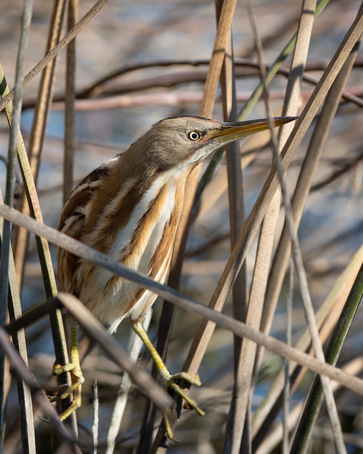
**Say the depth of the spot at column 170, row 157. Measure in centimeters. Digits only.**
38.7

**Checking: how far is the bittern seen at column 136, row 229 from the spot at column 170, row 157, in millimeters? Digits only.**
44

